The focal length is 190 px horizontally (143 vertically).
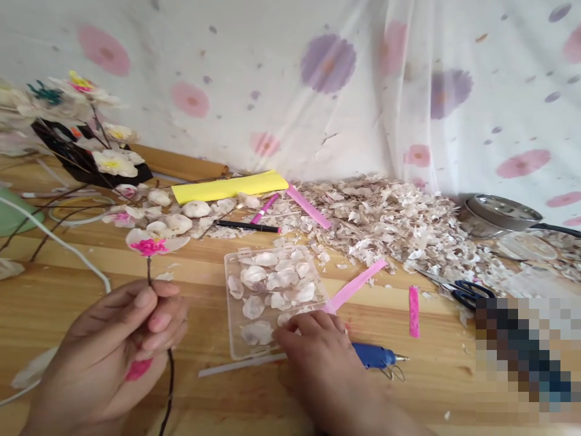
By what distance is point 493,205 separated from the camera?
50.6 cm

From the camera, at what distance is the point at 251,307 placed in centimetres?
28.0

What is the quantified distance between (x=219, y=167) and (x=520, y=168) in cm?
76.2

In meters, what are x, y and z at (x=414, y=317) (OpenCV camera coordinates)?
(0.215, 0.229, 0.313)

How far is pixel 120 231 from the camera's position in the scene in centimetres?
34.8

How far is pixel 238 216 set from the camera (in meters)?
0.431

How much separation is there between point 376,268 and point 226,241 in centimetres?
30.5

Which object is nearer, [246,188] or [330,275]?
[330,275]

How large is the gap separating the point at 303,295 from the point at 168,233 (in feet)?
0.874

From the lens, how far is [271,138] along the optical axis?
1.480 ft

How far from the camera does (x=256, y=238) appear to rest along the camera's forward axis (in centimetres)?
39.0

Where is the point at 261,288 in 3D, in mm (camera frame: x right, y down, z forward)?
(-45, 149, 304)

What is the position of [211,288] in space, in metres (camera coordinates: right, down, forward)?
(-0.123, 0.146, 0.305)

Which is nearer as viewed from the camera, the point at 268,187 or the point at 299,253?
the point at 299,253

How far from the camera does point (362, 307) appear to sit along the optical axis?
0.311 m

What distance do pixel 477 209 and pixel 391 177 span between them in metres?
0.248

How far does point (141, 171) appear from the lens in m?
0.449

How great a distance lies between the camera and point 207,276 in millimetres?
317

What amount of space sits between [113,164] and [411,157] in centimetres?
57.5

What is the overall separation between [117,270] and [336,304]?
34.6 centimetres
